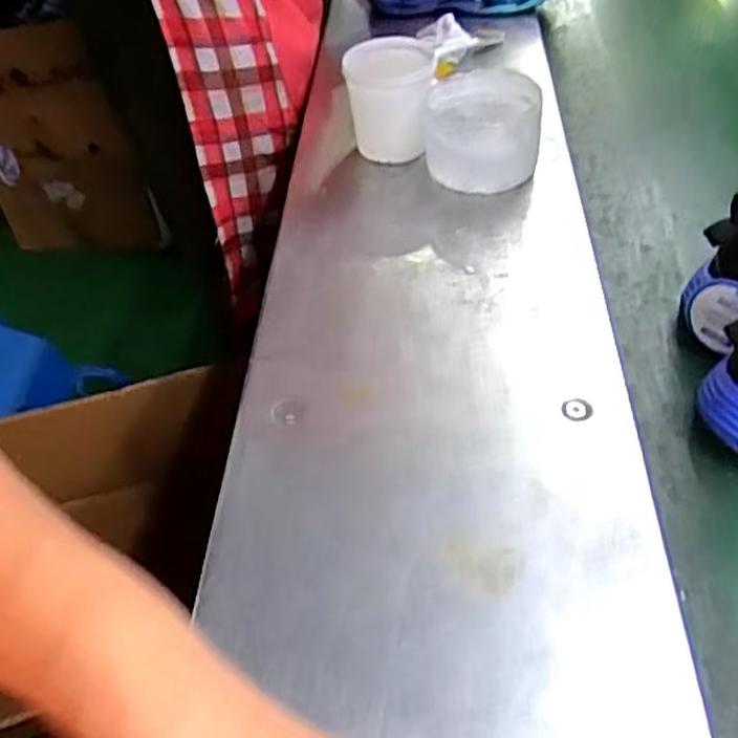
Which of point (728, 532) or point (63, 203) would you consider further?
point (63, 203)

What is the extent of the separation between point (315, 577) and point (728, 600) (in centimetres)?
21.2

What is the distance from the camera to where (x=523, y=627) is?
36.2 centimetres

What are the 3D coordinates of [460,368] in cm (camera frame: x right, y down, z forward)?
(5.8, 0.0, 47.6)

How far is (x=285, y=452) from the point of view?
1.481 ft

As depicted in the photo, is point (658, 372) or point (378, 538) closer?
point (378, 538)

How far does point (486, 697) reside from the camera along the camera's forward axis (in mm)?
338

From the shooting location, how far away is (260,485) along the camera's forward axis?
1.419 ft

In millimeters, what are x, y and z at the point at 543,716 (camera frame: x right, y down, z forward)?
(77, 153, 333)

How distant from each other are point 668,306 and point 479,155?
18.8 centimetres

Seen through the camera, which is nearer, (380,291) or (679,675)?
(679,675)

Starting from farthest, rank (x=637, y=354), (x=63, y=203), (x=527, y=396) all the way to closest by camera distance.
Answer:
(x=63, y=203) > (x=637, y=354) > (x=527, y=396)

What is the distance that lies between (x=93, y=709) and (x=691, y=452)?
374mm

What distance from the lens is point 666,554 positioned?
0.40 meters

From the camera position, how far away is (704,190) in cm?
60.8

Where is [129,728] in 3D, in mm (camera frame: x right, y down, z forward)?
(-56, 84, 176)

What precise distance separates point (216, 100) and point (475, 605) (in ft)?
1.81

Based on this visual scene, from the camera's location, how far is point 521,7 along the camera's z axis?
856 mm

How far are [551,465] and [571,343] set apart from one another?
10.5 centimetres

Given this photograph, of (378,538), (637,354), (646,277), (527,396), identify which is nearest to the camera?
(378,538)

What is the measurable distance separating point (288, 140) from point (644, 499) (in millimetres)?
542

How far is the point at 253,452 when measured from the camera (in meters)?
0.45

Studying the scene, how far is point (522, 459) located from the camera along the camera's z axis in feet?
1.40
